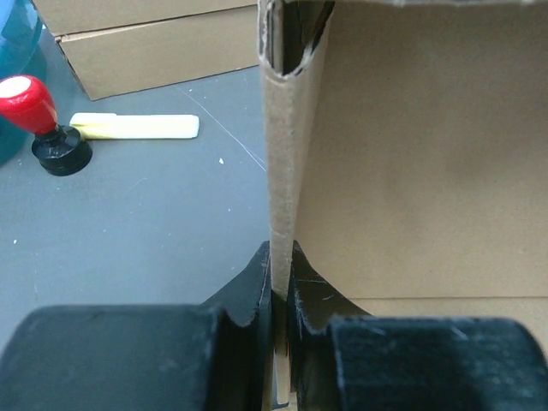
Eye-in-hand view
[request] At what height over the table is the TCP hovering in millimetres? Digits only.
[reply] 82
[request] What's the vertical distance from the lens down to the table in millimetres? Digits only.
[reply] 217
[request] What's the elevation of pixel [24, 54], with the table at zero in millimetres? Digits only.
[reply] 68
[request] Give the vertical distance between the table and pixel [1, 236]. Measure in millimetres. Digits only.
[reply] 0
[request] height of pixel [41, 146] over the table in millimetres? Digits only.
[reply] 25
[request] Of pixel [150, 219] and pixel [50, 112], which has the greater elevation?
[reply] pixel [50, 112]
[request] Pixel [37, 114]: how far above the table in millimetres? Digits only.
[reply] 59
